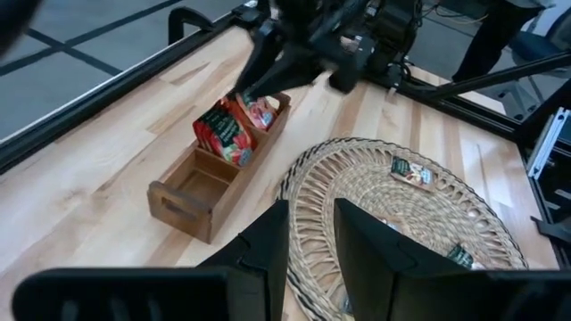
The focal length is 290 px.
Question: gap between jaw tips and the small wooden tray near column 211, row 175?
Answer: 286 millimetres

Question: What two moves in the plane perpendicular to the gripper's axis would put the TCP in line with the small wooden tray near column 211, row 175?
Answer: left 110 millimetres, down 86 millimetres

